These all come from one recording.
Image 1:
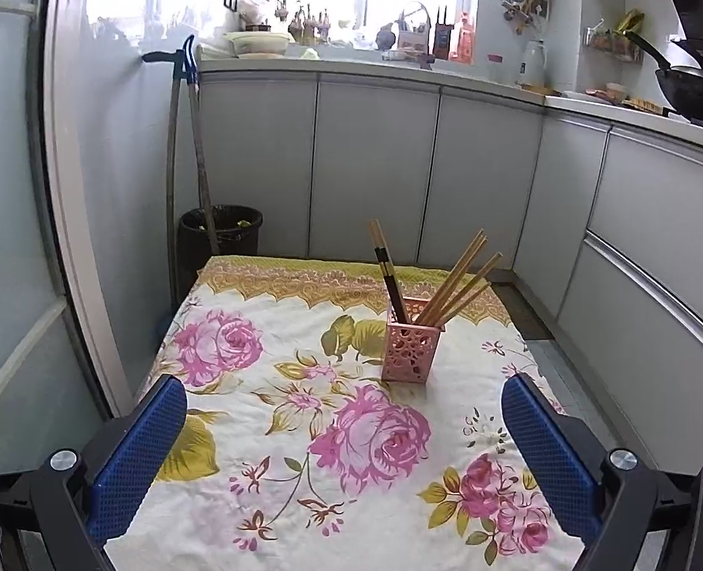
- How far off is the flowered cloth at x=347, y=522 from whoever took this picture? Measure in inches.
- 13.6 inches
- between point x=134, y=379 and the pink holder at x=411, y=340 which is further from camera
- point x=134, y=379
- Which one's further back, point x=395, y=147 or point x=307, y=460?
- point x=395, y=147
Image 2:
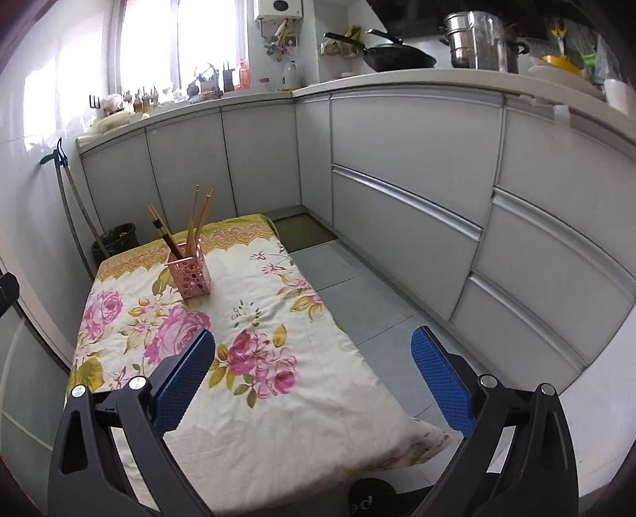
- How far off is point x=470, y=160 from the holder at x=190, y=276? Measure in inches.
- 26.7 inches
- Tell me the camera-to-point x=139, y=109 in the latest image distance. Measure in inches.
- 44.5 inches
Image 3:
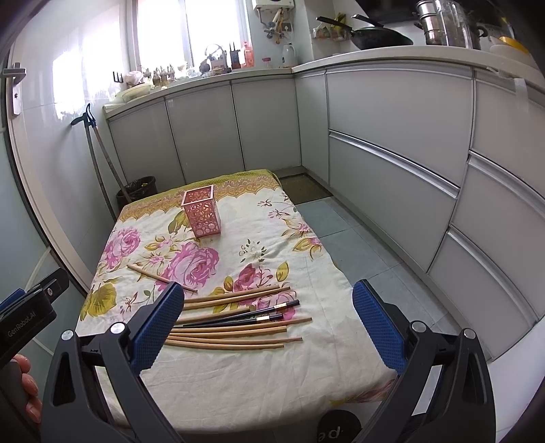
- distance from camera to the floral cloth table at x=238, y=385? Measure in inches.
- 8.6 inches
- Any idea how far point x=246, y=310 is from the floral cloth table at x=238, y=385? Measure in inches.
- 5.1 inches
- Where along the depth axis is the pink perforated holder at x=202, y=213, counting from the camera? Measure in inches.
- 18.7 inches
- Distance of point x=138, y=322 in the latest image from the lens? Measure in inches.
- 2.8 inches
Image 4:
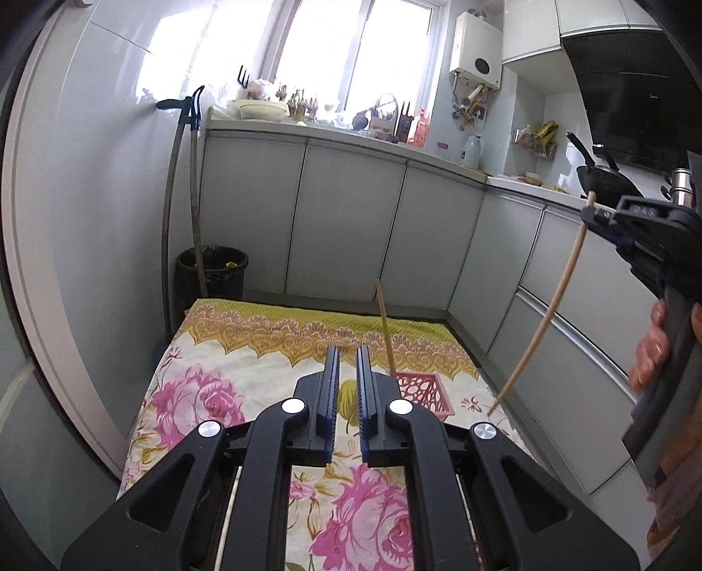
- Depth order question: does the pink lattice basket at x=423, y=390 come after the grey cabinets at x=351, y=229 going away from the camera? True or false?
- false
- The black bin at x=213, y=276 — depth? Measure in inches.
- 29.0 inches
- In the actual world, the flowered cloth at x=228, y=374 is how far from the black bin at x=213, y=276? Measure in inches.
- 17.8 inches
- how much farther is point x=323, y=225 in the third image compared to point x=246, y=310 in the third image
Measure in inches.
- 26.8 inches
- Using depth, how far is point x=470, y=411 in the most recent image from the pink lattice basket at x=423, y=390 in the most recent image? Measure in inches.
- 6.3 inches
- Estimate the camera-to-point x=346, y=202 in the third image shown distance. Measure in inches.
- 40.8 inches
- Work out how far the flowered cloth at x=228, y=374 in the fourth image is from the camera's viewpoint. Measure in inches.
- 14.9 inches
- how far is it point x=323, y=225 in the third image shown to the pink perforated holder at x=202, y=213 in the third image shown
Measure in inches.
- 26.8 inches
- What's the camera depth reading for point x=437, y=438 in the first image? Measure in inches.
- 18.0 inches
